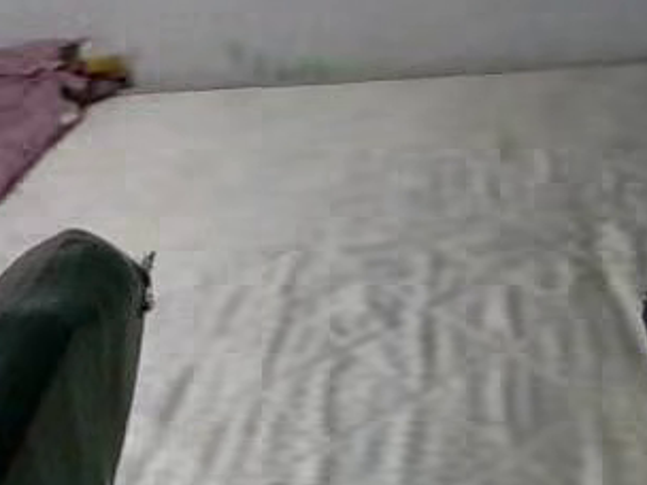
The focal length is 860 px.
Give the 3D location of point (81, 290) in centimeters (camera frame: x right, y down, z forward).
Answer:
(-2.3, 0.5, 8.4)

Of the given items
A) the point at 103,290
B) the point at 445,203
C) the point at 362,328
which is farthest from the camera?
the point at 445,203

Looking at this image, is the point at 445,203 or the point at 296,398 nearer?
the point at 296,398

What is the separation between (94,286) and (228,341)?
74.7 centimetres

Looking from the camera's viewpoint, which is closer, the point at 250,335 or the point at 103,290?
the point at 103,290

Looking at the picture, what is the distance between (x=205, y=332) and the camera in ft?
2.760

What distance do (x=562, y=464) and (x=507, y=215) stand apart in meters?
0.384

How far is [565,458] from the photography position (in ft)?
2.129

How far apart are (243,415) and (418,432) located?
14.7cm

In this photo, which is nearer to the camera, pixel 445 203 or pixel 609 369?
pixel 609 369

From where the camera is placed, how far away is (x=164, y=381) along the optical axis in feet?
2.559

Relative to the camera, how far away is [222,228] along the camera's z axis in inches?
40.37

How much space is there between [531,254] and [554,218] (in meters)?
0.081

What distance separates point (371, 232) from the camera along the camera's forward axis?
97.8 centimetres

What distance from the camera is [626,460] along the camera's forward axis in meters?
0.641

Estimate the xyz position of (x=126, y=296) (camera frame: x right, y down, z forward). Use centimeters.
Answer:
(-2.2, 0.6, 9.6)

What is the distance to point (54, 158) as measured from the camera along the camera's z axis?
1.290 m

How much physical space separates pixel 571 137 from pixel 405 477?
633 millimetres

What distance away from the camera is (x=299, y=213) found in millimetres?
1041

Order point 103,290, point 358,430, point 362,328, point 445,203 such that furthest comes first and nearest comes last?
point 445,203, point 362,328, point 358,430, point 103,290

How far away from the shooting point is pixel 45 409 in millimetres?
69

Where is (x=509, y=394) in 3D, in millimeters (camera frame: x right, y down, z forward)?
(153, 126, 717)

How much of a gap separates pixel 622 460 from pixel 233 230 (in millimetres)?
531
